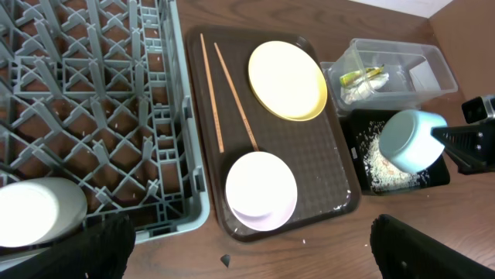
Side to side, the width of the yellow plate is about 18.7 cm.
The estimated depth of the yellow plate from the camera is 54.0 cm.
